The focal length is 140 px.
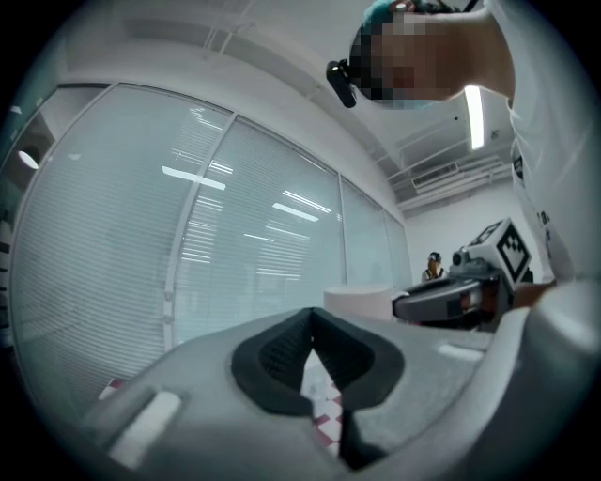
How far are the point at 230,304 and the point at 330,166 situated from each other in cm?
154.3

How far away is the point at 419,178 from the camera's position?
2.542m

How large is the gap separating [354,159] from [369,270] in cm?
166.9

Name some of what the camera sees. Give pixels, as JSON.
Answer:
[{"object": "cup", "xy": [359, 299]}]

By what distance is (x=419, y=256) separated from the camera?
259.0cm

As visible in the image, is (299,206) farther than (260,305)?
Yes

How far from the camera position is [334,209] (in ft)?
4.387

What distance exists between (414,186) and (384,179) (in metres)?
0.658

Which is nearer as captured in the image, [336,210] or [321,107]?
[336,210]

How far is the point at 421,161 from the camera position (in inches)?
86.44

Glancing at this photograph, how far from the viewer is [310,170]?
1252mm

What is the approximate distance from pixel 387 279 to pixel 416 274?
1495 millimetres

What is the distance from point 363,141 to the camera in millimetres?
2304

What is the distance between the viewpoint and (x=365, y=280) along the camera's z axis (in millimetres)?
1401

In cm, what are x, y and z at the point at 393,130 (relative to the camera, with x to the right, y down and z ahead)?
(160.7, -193.6, 187.9)

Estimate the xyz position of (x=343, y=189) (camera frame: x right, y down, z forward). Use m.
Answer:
(0.457, -0.570, 1.530)

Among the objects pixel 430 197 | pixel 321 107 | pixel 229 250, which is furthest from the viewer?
pixel 430 197

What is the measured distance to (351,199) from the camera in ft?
5.214
